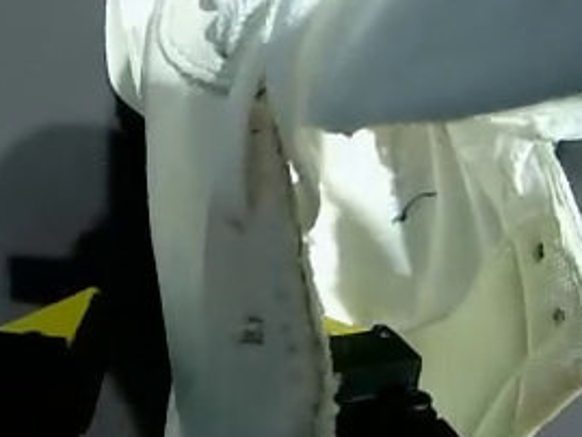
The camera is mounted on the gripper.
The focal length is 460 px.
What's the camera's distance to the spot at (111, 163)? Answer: ~14.7 cm
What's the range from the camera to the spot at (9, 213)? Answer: ~13.9 cm
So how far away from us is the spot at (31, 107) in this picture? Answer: ~13.7 cm
